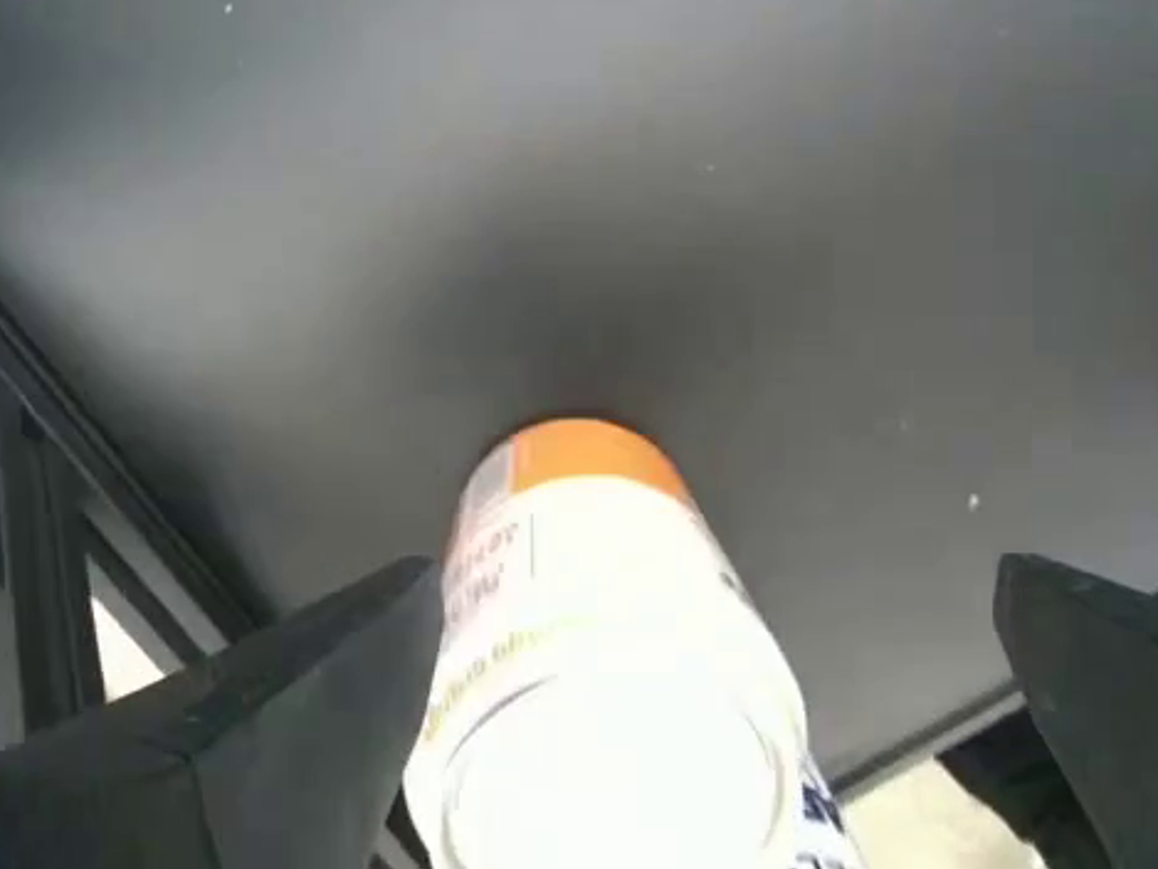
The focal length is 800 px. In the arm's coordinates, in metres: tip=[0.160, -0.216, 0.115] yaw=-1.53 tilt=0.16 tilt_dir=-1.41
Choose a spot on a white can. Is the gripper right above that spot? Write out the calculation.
White can: at (613, 769)
Where the gripper would land: (607, 377)
Offset right in the picture ≈ -0.014 m
Offset up in the picture ≈ -0.033 m
Picture right, in the arm's axes = (cos(yaw), sin(yaw)) = (cos(-1.53), sin(-1.53)) = (0.041, -0.999)
Picture up, in the arm's axes = (-sin(yaw), cos(yaw)) = (0.999, 0.041)
Move = offset right · picture right + offset up · picture up = -0.014 · (0.041, -0.999) + (-0.033) · (0.999, 0.041) = (-0.034, 0.013) m
Goal = tip + move = (0.160, -0.216) + (-0.034, 0.013) = (0.126, -0.203) m
Length of the move = √((-0.034)² + 0.013²) = 0.036 m
Lined up (within 0.02 m)? 0.036 ≥ 0.02, so no
